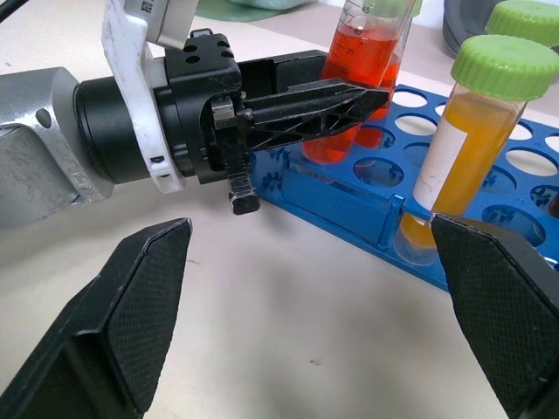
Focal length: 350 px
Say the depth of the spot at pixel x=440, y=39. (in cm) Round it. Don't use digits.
forty-seven centimetres
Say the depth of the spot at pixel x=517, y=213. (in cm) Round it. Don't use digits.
eighteen centimetres
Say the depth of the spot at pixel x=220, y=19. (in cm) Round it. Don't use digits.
fifty-one centimetres
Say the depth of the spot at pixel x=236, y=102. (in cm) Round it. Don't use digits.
fourteen centimetres
